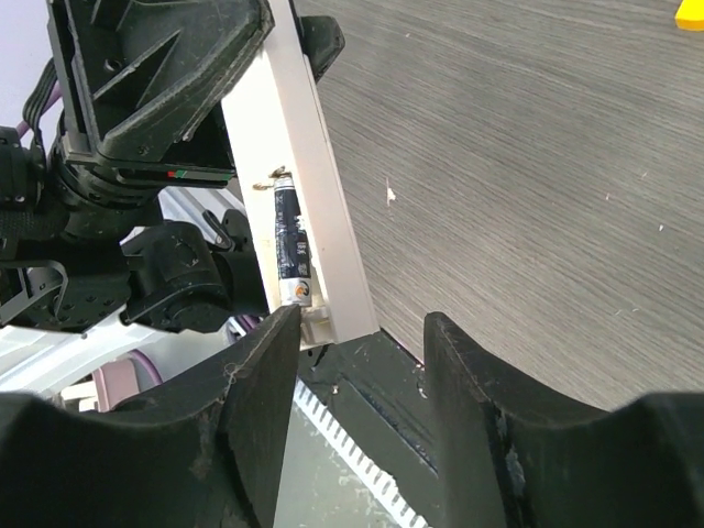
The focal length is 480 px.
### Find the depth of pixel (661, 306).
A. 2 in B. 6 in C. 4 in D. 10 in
D.

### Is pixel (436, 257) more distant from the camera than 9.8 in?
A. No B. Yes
B.

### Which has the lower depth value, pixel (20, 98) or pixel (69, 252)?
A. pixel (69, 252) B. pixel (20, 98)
A.

